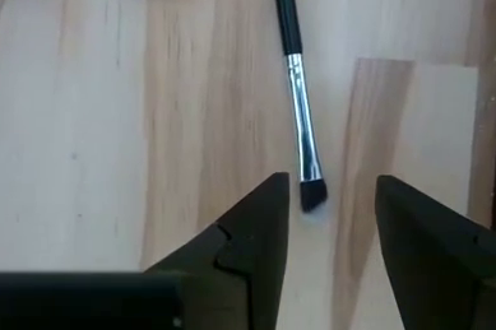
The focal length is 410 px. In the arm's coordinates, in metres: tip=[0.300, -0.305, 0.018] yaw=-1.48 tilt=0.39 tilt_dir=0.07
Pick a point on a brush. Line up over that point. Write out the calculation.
Brush: at (313, 182)
Where the gripper would land: (327, 179)
Offset right in the picture ≈ -0.004 m
Offset up in the picture ≈ -0.001 m
Picture right, in the arm's axes = (cos(yaw), sin(yaw)) = (cos(-1.48), sin(-1.48)) = (0.091, -0.996)
Picture up, in the arm's axes = (-sin(yaw), cos(yaw)) = (0.996, 0.091)
Move = offset right · picture right + offset up · picture up = -0.004 · (0.091, -0.996) + (-0.001) · (0.996, 0.091) = (-0.001, 0.004) m
Goal = tip + move = (0.300, -0.305) + (-0.001, 0.004) = (0.299, -0.301) m
Length of the move = √((-0.001)² + 0.004²) = 0.004 m
Lined up already (within 0.02 m)? 0.004 < 0.02, so yes
